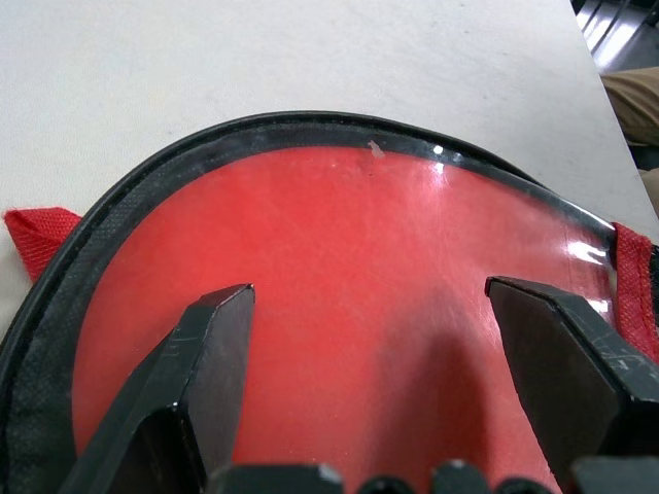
Prompt: Is it the spot at pixel x=614, y=140 or the spot at pixel x=385, y=143 that's farther from the camera?
Response: spot at pixel x=614, y=140

Prompt: Compared with the spot at pixel x=41, y=466, is the spot at pixel x=282, y=136 farther from the camera?
Response: yes

Prompt: Which lies at a shorter distance from the camera: the spot at pixel x=265, y=328 or the spot at pixel x=239, y=166?
Response: spot at pixel x=265, y=328

